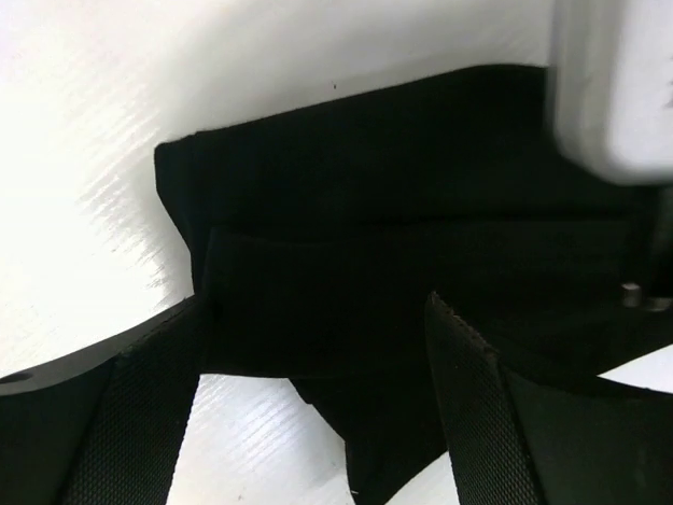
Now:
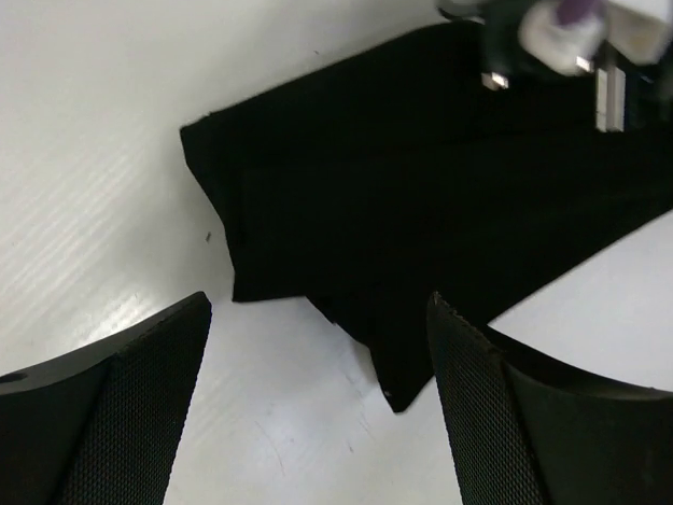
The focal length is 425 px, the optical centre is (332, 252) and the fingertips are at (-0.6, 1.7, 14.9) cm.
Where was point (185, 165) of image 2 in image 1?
[156, 192]
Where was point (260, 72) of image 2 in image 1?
[264, 90]
